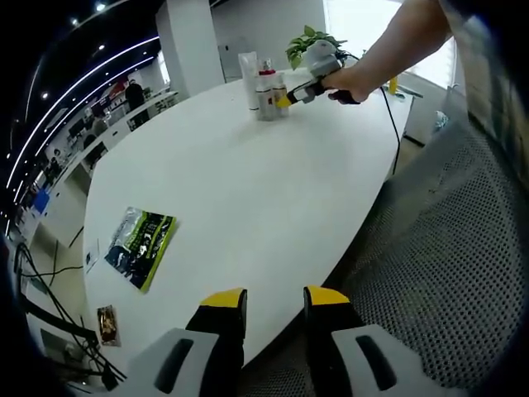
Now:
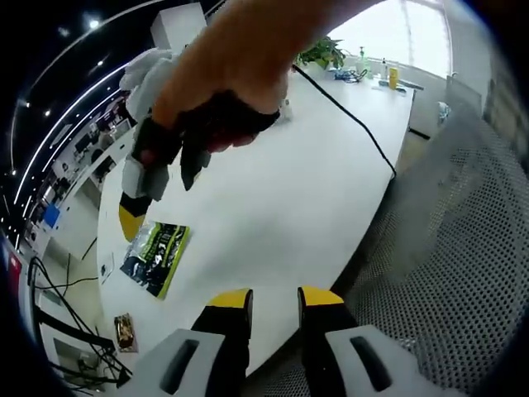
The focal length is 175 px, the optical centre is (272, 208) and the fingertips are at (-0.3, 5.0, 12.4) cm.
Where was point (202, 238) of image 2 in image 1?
[188, 229]
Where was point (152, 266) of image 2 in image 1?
[137, 257]
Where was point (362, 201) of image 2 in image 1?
[356, 200]
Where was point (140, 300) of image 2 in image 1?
[124, 292]
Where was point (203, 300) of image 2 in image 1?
[194, 298]
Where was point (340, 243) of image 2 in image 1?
[331, 239]
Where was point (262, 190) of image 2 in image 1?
[252, 185]
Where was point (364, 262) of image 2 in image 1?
[355, 258]
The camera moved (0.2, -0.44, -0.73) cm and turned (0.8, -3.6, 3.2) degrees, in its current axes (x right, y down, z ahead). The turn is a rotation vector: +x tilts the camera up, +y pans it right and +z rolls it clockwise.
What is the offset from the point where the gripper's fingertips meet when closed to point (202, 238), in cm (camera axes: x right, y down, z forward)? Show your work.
In image 1: (188, 229)
Lens distortion: small
With the camera's turn undone = (188, 229) rotated by (-0.8, 3.6, -3.2) degrees = (202, 235)
Shift in y = 235 - 238 = -3 px, too small to triangulate
Estimated depth ≈ 22.8 cm
Right of the camera ≈ -9.9 cm
Down from the camera ≈ 4.1 cm
Offset = (right, down, depth) - fingertips = (-9.9, 4.1, 22.8) - (-0.3, 5.0, 12.4) = (-9.6, -0.9, 10.4) cm
Is that point where the fingertips would close? no
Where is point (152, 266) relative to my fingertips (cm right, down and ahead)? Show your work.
In image 1: (137, 257)
Lens distortion: too large to triangulate
Estimated depth ≈ 20.9 cm
Right of the camera ≈ -18.3 cm
Down from the camera ≈ 8.8 cm
Offset = (right, down, depth) - fingertips = (-18.3, 8.8, 20.9) - (-0.3, 5.0, 12.4) = (-18.0, 3.8, 8.5) cm
Is that point where the fingertips would close? no
